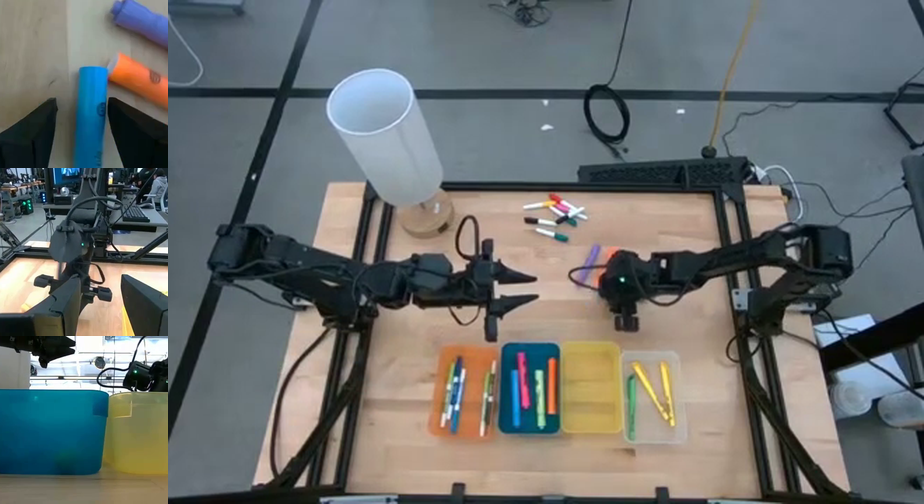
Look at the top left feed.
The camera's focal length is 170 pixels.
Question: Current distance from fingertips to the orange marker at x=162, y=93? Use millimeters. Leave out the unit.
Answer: 49

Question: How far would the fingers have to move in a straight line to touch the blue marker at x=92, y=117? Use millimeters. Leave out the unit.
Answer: 16

